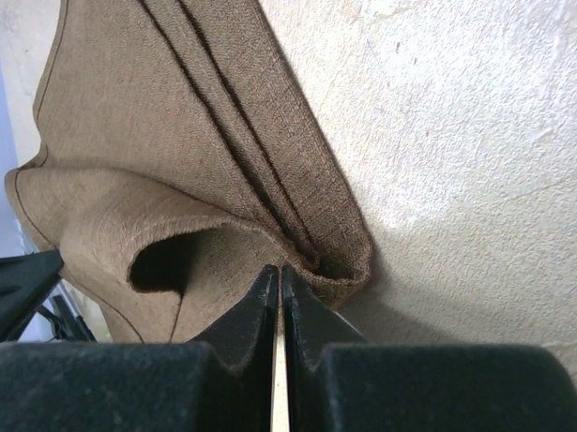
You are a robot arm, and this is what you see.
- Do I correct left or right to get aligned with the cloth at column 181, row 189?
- left
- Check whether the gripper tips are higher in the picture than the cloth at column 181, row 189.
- no
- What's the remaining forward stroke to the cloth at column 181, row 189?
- about 5.6 centimeters
